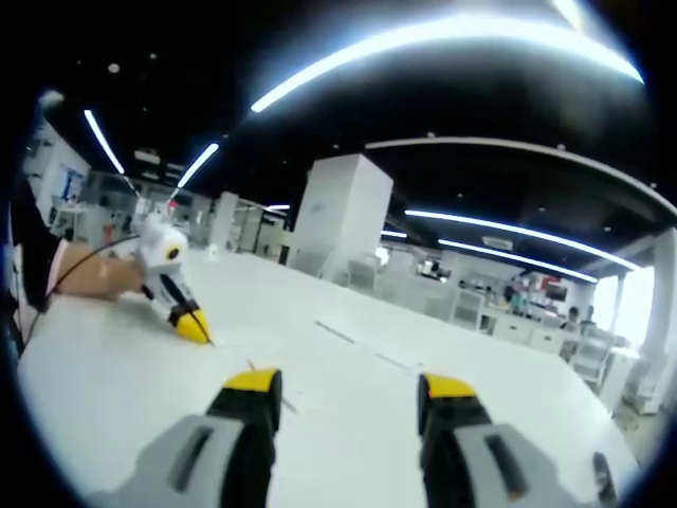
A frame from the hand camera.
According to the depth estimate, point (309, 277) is 4.4 feet from the camera.
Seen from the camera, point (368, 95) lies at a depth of 6.2 feet.
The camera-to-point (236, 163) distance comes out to 13.6 feet.
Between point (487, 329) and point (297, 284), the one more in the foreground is point (297, 284).
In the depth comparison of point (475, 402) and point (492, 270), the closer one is point (475, 402).
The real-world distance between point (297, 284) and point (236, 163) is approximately 15.1 feet.
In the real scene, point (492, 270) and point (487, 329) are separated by 11.8 feet, point to point.
